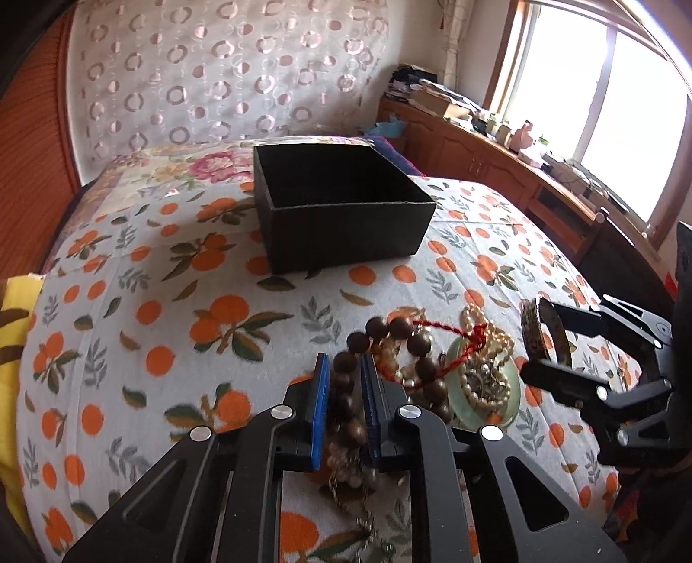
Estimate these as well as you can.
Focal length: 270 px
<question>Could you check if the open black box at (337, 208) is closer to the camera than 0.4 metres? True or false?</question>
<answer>True.</answer>
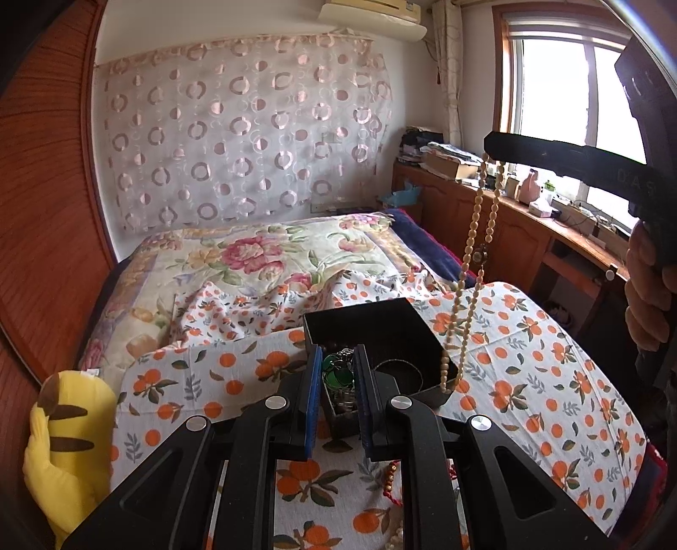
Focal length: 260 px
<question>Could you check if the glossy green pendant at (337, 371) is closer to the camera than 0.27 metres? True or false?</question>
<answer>True.</answer>
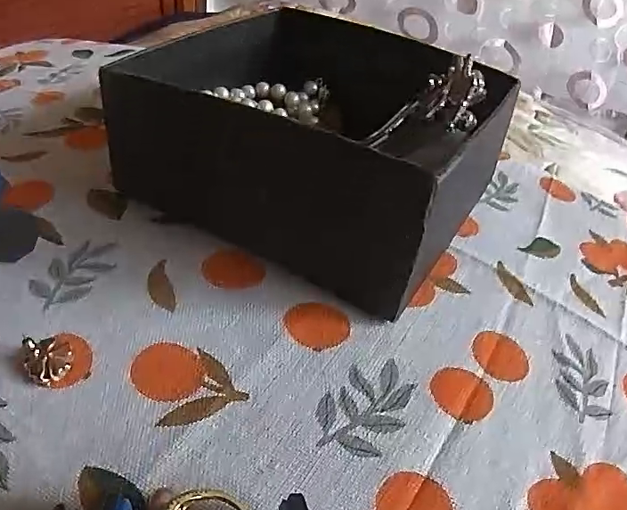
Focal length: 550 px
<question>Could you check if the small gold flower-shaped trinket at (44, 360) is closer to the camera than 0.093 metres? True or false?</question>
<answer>False.</answer>
